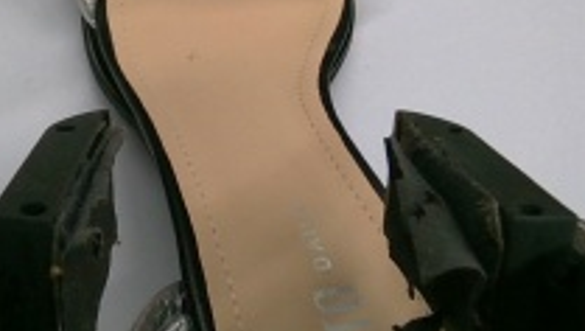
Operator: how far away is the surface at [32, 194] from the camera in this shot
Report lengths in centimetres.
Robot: 7.4 centimeters
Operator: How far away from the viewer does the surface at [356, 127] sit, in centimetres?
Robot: 19.4 centimeters
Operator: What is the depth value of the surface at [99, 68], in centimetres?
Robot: 16.6 centimeters
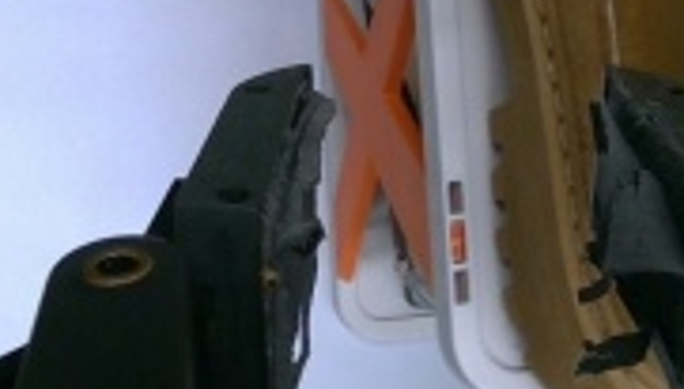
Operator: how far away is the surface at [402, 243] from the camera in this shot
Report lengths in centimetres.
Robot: 41.2 centimeters
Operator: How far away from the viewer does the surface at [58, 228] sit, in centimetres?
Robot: 39.0 centimeters
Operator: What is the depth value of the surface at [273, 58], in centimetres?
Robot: 41.3 centimeters
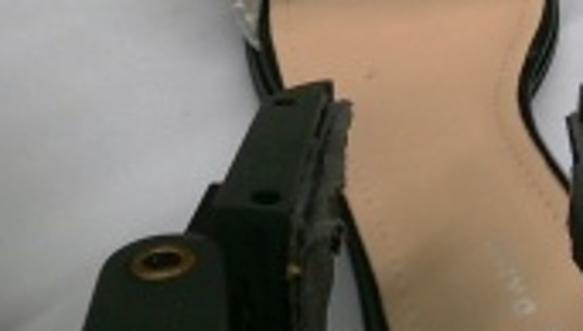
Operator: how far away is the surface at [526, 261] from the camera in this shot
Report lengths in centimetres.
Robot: 13.0 centimeters
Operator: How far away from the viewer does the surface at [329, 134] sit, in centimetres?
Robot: 9.6 centimeters
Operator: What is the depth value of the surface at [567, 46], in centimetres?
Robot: 20.5 centimeters
